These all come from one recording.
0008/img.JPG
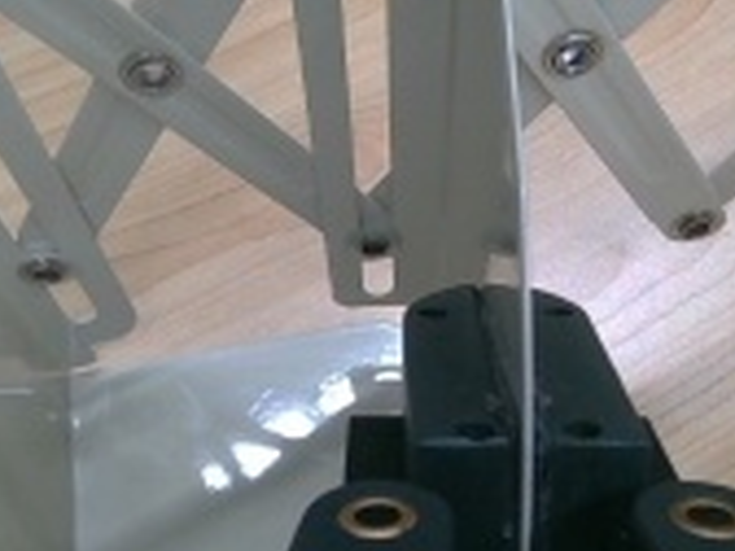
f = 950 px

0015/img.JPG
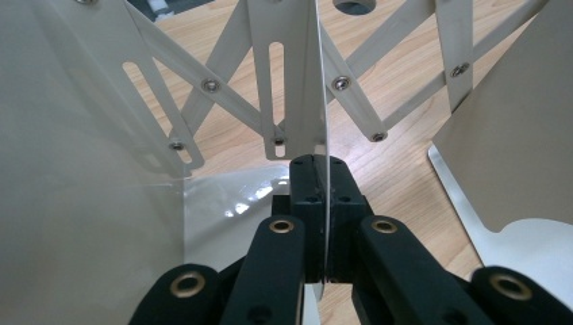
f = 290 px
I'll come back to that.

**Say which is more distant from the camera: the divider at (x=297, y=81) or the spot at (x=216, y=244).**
the spot at (x=216, y=244)

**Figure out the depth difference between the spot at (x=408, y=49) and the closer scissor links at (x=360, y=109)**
5.7 in

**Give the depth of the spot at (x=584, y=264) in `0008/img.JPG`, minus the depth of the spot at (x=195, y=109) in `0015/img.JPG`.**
3.8 in

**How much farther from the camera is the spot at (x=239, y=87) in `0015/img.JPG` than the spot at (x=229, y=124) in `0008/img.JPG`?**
5.5 in

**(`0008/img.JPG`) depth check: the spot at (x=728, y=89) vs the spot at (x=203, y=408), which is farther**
the spot at (x=728, y=89)

